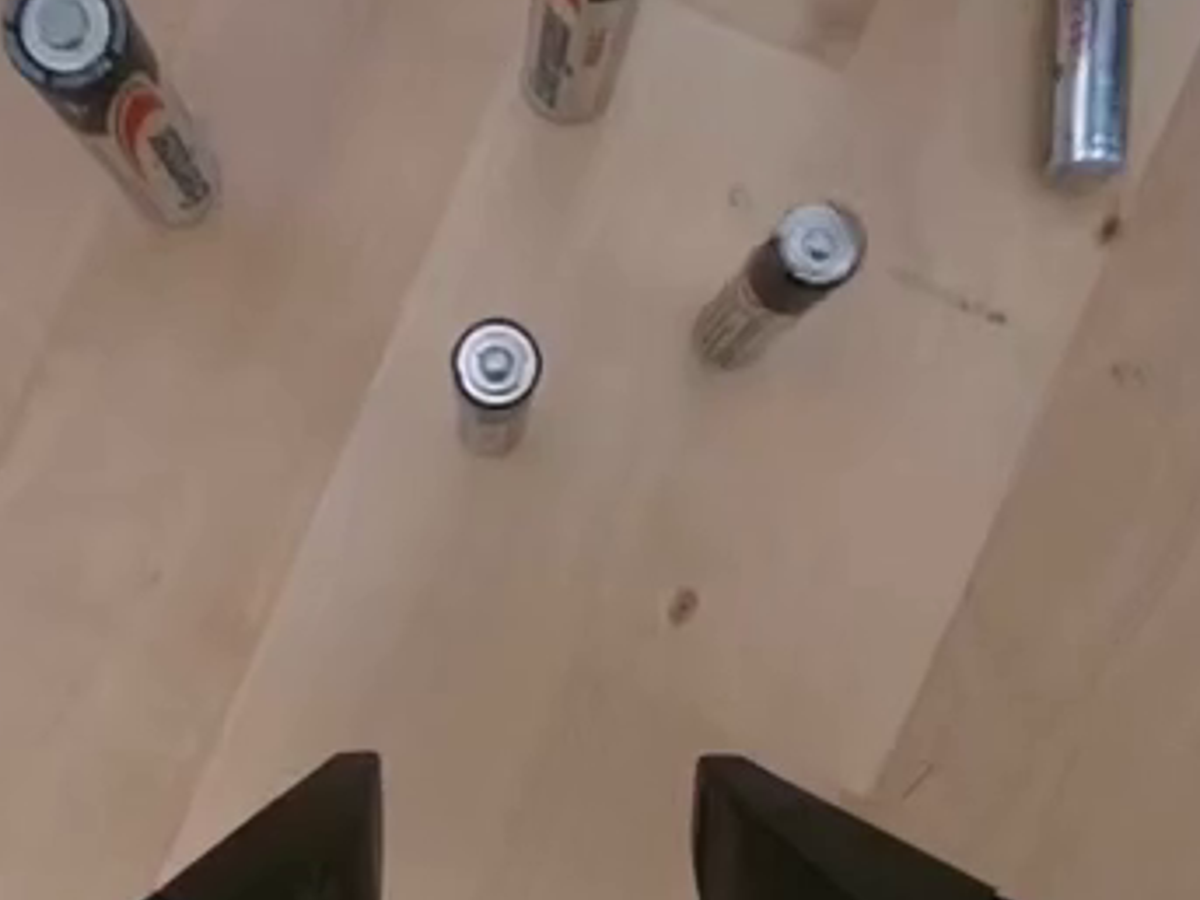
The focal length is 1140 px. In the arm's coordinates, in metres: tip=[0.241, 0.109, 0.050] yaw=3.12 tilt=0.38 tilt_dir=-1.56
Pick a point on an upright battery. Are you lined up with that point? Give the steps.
Upright battery: pixel (498, 365)
Going straight down, the gripper lands at: (532, 747)
Gap right in the image ≈ -0.005 m
Gap up in the image ≈ 0.046 m
Image right, in the arm's axes = (cos(yaw), sin(yaw)) = (cos(3.12), sin(3.12)) = (-1.000, 0.022)
Image up, in the arm's axes = (-sin(yaw), cos(yaw)) = (-0.022, -1.000)
Move = gap right × image right + gap up × image up = -0.005 × (-1.000, 0.022) + 0.046 × (-0.022, -1.000) = (0.004, -0.046) m
Target = tip + move = (0.241, 0.109) + (0.004, -0.046) = (0.245, 0.063) m
Length of the move = √(0.004² + (-0.046)²) = 0.046 m
Lined up (within 0.02 m)? 0.046 ≥ 0.02, so no
